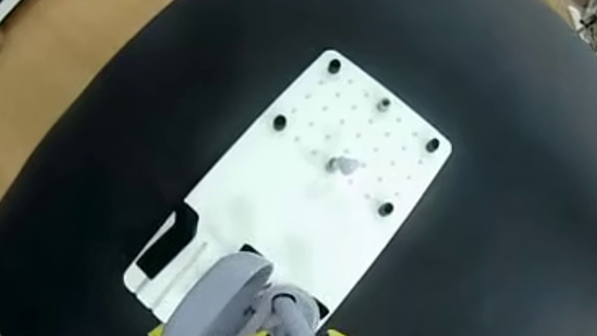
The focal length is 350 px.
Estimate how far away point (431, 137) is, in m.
0.320
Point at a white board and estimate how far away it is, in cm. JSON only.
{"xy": [274, 196], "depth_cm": 29.6}
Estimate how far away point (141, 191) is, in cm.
29.0
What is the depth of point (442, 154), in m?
0.319
